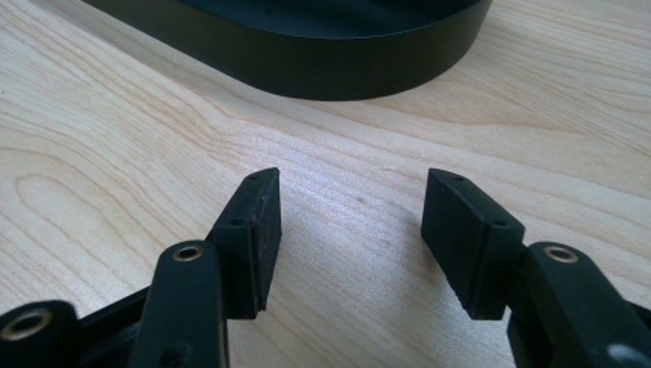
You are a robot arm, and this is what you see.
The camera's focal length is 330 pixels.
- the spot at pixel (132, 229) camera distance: 110 mm.
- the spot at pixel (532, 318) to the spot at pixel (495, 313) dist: 13 mm.
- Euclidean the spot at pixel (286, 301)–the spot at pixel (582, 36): 181 mm.
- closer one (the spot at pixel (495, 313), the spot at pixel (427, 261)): The spot at pixel (495, 313).
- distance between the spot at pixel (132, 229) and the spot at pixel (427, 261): 96 mm.
